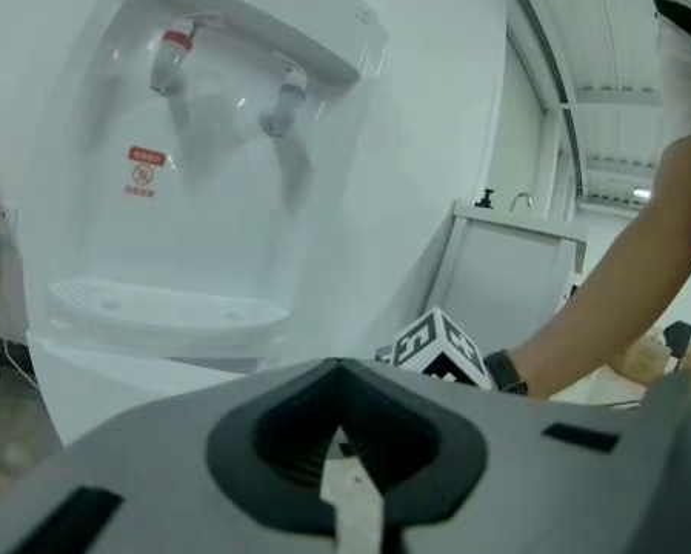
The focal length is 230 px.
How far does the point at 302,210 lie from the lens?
251 mm

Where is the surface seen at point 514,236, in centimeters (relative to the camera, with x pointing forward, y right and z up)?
(72.4, 61.4, 13.3)

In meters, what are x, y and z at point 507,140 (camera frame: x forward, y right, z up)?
(1.339, 1.216, 0.978)

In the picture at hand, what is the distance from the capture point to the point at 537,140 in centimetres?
178.5

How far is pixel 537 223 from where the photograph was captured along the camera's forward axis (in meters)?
0.641

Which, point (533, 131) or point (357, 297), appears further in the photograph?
point (533, 131)

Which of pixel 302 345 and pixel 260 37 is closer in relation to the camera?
pixel 260 37

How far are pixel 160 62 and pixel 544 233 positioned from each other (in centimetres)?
97.9

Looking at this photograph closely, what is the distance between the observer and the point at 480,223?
824 millimetres

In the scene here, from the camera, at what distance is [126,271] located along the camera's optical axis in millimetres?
175

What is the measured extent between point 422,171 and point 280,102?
0.674 m

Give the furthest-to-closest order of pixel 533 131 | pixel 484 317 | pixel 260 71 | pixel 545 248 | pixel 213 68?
pixel 533 131 → pixel 484 317 → pixel 545 248 → pixel 260 71 → pixel 213 68

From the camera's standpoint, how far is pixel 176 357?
0.197 metres

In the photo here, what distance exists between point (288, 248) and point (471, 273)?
0.821 m

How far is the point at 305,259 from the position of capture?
10.22 inches

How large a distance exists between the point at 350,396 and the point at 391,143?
0.696 metres

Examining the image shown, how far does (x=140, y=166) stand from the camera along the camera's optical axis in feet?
0.503
